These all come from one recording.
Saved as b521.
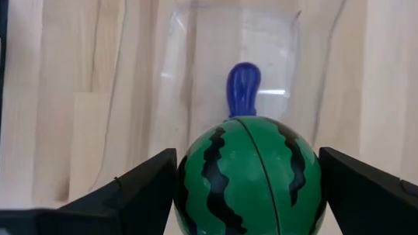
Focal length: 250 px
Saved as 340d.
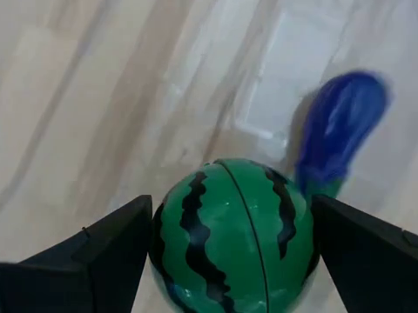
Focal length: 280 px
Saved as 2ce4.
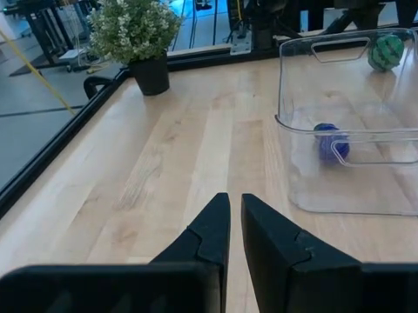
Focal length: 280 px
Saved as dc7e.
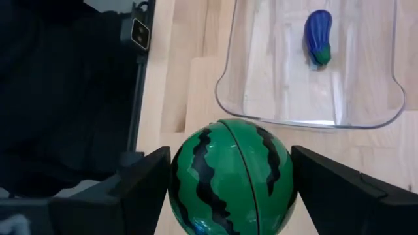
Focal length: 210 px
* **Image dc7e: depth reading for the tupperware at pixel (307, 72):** 269 mm.
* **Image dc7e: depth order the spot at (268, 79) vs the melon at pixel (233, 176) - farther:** The spot at (268, 79).
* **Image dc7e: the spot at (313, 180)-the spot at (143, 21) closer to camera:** The spot at (313, 180).
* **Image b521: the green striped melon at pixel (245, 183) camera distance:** 78 mm.
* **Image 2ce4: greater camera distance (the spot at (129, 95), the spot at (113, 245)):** The spot at (129, 95).
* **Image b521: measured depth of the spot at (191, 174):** 85 mm.
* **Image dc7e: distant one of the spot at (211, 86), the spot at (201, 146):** The spot at (211, 86).
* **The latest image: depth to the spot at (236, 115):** 287 mm.
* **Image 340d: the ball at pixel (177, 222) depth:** 82 mm.
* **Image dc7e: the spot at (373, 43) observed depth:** 253 mm.
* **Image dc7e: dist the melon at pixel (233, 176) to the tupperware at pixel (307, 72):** 238 mm.
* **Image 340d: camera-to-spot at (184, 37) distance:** 143 mm.
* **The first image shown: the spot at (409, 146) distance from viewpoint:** 231 mm.
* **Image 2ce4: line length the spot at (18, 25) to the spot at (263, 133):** 5696 mm.
